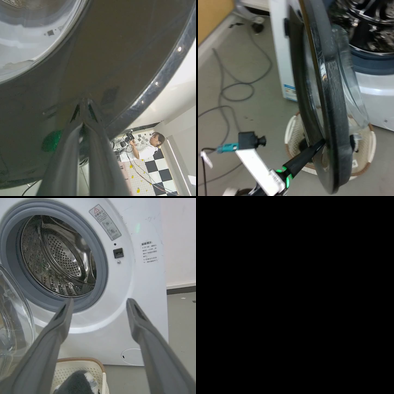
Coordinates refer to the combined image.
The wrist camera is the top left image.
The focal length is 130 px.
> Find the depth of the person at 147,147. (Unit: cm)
212.4 cm
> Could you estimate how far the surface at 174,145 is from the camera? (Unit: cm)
410.6 cm
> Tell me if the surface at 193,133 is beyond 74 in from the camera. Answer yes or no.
Yes
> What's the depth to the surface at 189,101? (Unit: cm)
317.9 cm
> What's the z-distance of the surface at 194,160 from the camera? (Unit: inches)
146.3 in
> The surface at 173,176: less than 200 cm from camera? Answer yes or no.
No
